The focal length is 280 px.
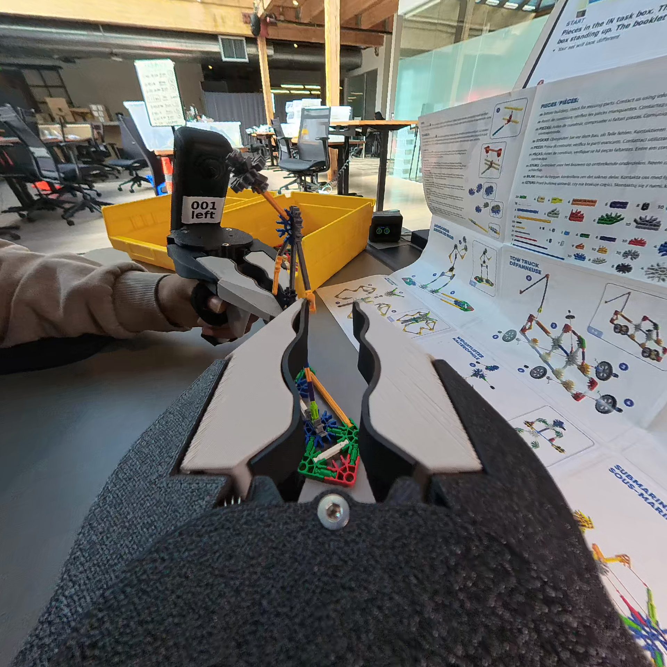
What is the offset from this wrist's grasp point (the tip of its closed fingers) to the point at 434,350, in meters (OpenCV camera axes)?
(0.124, 0.036, 0.191)

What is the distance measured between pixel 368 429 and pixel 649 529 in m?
0.261

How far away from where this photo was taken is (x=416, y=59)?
15.166 feet

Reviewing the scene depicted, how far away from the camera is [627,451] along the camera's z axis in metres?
0.233

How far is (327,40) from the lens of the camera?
4.175m

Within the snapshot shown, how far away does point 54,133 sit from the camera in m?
4.187

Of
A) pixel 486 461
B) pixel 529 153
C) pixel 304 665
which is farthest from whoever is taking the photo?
pixel 529 153

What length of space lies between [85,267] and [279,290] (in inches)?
10.83

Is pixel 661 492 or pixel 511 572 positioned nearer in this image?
pixel 511 572

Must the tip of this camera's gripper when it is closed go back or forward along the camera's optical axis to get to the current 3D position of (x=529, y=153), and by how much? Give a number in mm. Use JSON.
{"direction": "forward", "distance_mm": 123}

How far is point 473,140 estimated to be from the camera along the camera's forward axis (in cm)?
32.6

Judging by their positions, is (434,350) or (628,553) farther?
(434,350)

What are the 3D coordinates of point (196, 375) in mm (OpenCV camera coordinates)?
(-155, 48, 316)

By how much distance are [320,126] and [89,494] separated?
417.4 centimetres

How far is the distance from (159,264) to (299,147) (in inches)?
150.57

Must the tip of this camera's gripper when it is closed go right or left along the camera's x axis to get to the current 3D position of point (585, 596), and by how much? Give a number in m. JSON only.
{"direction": "right", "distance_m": 0.041}

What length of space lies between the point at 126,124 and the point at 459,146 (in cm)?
321.2

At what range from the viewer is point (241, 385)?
85mm

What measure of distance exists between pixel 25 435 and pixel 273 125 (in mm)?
4913

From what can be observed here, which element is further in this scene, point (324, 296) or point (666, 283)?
point (324, 296)

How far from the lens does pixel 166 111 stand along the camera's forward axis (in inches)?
70.18

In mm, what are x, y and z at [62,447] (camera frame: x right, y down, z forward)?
(-238, 100, 245)

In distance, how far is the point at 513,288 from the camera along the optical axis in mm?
334

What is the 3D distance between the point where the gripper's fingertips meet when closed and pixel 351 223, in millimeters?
402

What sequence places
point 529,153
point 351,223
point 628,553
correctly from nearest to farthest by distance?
point 628,553 → point 529,153 → point 351,223

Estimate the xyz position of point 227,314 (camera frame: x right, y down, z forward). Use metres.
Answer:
(-0.098, -0.018, 0.258)

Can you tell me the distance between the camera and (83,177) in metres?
3.257
